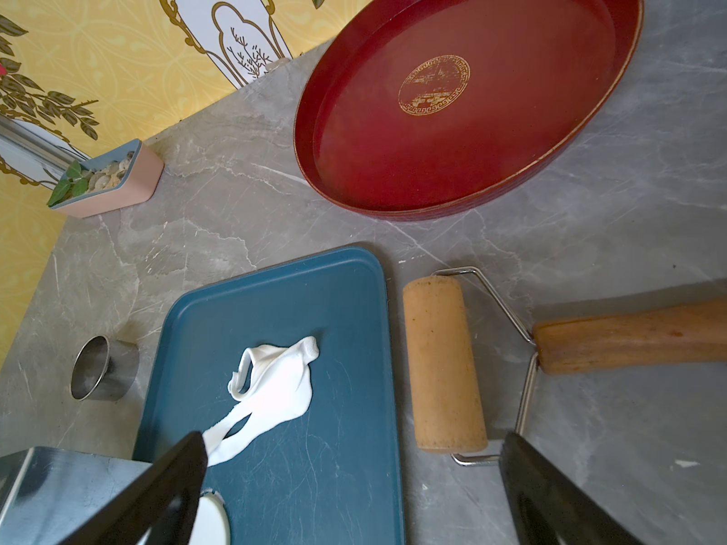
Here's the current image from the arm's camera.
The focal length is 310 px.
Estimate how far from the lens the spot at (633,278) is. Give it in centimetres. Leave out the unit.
19.2
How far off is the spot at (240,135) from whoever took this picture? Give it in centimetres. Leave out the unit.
44.3
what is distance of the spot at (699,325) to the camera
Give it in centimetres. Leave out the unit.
15.2
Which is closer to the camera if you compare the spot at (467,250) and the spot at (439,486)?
spot at (439,486)
